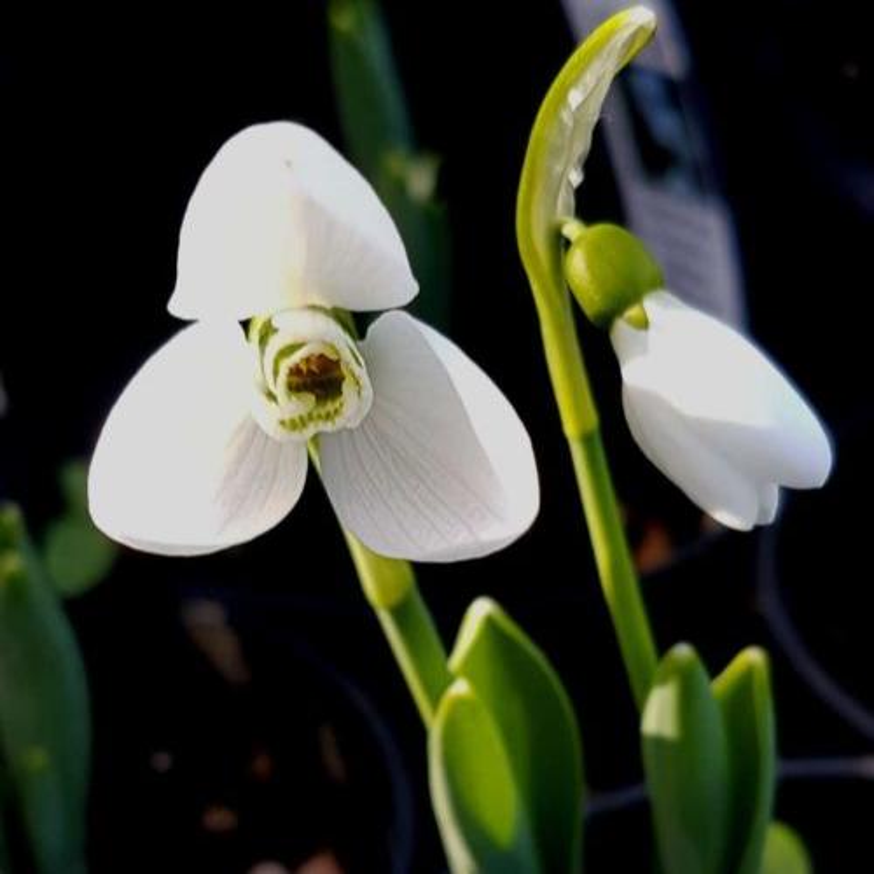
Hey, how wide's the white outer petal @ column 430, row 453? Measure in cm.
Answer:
1.7 cm
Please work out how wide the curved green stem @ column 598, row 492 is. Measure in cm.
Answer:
0.3 cm
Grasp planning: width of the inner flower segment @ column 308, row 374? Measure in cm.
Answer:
0.9 cm
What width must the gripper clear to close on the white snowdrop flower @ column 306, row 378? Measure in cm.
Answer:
3.5 cm
